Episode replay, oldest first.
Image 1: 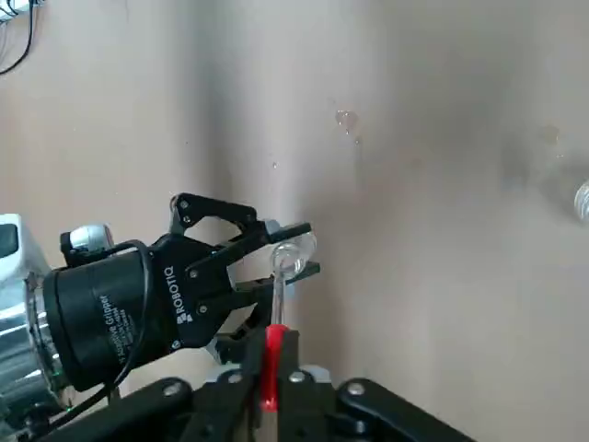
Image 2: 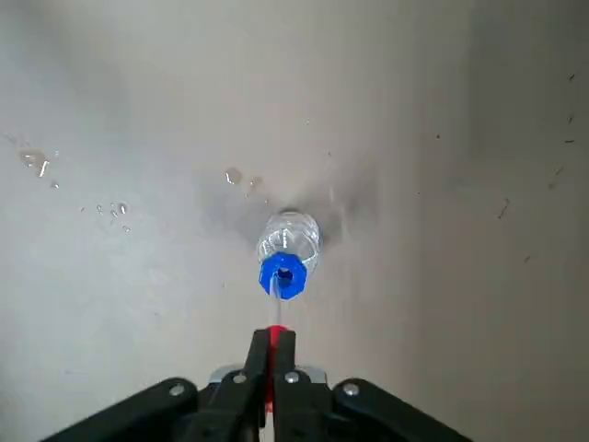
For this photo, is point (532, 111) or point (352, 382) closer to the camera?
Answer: point (352, 382)
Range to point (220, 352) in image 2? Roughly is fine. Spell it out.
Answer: four hundred thirteen millimetres
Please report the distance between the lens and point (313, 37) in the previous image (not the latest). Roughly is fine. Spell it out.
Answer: four hundred forty-four millimetres
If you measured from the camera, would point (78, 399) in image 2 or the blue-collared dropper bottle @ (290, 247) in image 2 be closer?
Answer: the blue-collared dropper bottle @ (290, 247) in image 2
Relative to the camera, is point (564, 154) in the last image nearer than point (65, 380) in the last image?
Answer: yep
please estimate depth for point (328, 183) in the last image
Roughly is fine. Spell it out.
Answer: three hundred fifty-two millimetres
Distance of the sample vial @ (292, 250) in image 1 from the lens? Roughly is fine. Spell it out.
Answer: two hundred forty millimetres
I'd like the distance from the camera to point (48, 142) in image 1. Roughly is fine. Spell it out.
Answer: eight hundred fourteen millimetres
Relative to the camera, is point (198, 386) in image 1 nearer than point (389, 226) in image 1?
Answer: nope
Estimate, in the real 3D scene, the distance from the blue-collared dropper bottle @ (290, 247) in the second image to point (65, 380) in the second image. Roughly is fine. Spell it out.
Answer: three hundred seventy millimetres
